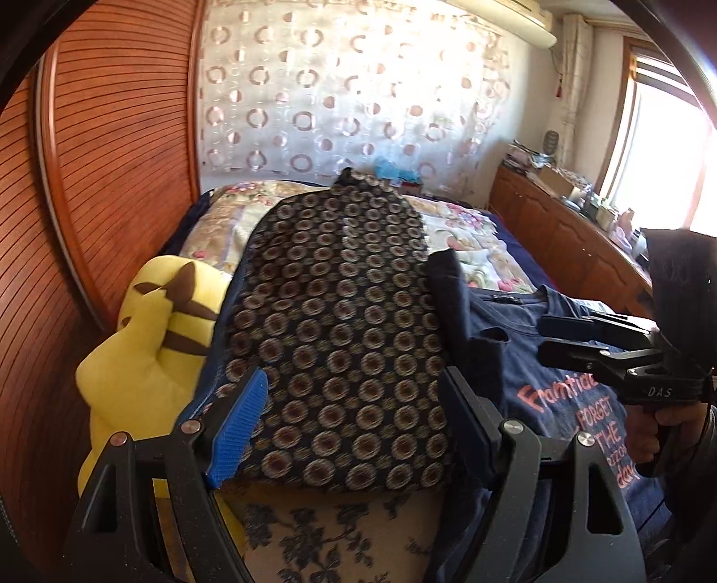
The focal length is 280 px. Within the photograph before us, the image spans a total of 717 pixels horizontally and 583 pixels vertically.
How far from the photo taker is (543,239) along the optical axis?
4.757 feet

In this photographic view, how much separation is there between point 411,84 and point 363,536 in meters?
2.038

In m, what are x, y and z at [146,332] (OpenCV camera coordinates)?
(-0.260, 0.039, 0.279)

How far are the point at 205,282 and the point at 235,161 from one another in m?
1.642

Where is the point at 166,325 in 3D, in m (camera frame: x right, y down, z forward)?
(-0.251, 0.032, 0.313)

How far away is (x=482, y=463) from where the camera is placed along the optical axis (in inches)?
2.47

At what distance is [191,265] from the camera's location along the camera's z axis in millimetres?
379

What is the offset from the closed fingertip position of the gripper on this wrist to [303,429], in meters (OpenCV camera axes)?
(-0.028, 0.041, 0.020)

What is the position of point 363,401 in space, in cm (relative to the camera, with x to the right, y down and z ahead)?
(0.7, 6.3, 16.9)

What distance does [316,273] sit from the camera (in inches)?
8.81

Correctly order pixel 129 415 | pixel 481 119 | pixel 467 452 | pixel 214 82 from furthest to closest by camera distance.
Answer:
pixel 481 119 → pixel 214 82 → pixel 129 415 → pixel 467 452

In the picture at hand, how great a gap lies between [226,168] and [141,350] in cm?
180.9

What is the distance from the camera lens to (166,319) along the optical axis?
0.311 meters

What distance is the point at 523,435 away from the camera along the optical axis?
0.063 meters

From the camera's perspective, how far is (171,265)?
14.69 inches

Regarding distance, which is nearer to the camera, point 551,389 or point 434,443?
point 434,443

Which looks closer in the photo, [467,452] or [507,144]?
[467,452]

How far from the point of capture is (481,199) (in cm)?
198.0

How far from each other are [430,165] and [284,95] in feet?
3.697

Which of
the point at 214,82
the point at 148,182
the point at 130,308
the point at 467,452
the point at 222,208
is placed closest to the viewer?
the point at 467,452

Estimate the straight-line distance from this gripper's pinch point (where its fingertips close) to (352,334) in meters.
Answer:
0.066

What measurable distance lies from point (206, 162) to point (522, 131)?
2.393 meters

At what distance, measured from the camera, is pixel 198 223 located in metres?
0.823

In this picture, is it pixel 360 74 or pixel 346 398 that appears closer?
pixel 346 398

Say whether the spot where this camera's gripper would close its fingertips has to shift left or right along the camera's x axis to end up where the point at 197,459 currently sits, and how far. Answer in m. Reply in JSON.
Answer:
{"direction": "left", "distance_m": 0.042}

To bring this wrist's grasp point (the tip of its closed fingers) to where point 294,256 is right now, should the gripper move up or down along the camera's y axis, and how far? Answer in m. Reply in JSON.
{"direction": "up", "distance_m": 0.074}

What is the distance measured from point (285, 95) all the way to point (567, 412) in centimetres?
194.2
